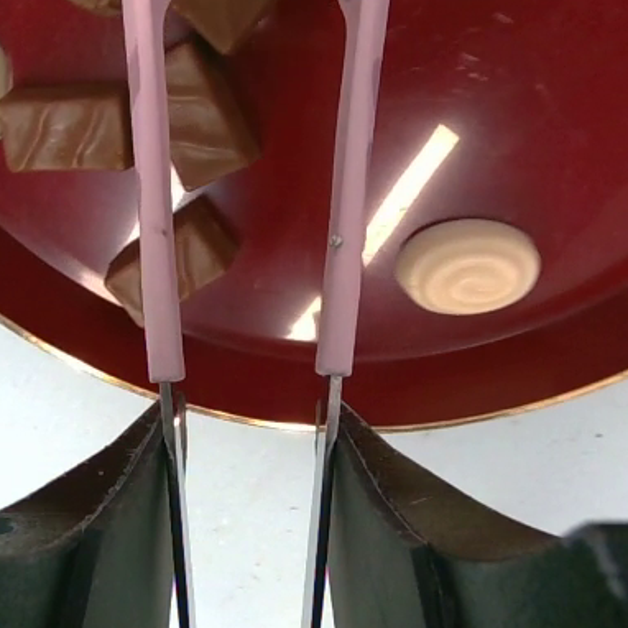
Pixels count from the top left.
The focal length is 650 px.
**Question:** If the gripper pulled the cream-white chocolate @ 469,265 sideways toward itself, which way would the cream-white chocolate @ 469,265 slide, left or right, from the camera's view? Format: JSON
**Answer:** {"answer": "left"}

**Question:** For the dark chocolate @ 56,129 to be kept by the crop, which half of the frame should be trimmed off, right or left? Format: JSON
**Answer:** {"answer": "right"}

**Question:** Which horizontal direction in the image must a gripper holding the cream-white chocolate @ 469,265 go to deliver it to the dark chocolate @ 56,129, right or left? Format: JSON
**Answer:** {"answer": "left"}

